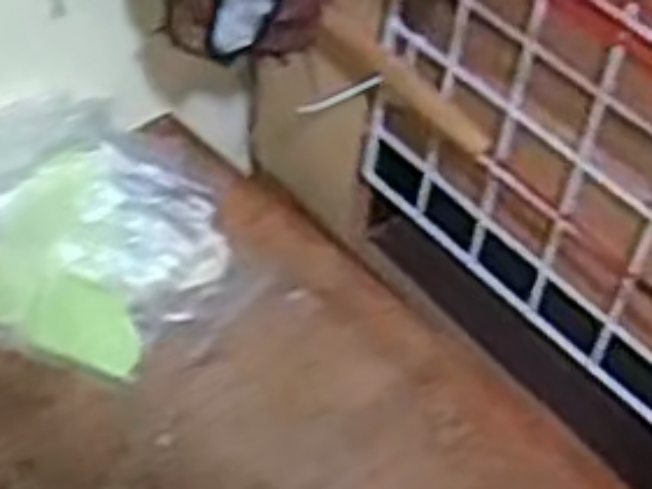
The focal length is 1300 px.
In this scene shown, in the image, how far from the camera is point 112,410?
881 millimetres

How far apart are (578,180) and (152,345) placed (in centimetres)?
31.1

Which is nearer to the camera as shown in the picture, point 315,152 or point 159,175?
point 159,175

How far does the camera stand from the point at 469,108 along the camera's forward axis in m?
0.926

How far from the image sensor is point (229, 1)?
2.632ft

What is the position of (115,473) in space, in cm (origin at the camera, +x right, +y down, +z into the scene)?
(-13.9, 15.2, 85.4)

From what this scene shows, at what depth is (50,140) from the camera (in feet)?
3.046

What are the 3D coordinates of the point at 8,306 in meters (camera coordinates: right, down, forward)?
(-0.230, 0.045, 0.928)

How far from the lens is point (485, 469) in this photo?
2.983ft

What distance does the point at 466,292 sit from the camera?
1041mm

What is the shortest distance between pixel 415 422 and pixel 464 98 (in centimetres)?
22.5

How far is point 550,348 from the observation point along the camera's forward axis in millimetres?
992

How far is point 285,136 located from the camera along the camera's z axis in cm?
114.1

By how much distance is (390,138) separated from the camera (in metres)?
1.019

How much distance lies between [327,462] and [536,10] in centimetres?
32.0

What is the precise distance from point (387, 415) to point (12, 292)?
0.281 meters

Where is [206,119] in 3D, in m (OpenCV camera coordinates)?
(-0.104, -0.108, 1.130)

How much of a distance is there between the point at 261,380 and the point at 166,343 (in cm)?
7.5

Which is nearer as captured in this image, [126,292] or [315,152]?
[126,292]

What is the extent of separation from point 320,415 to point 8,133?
0.301 m
